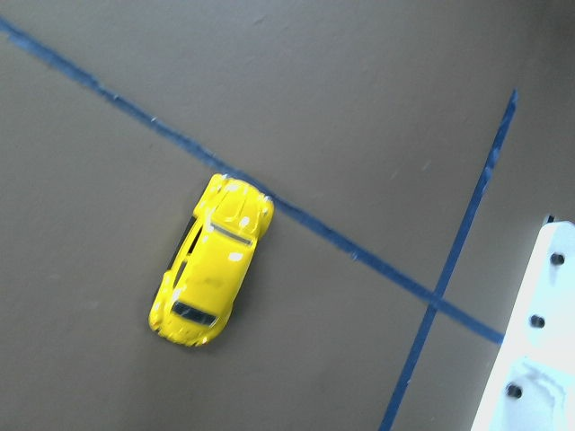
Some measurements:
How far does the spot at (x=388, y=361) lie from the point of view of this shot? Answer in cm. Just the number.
32.2

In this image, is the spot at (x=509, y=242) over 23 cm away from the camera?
Yes.

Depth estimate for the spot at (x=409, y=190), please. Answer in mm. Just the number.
340

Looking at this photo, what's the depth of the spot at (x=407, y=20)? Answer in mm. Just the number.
353

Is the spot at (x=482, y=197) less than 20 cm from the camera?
No.

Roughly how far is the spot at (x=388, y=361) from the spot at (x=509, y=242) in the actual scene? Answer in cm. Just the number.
15.9

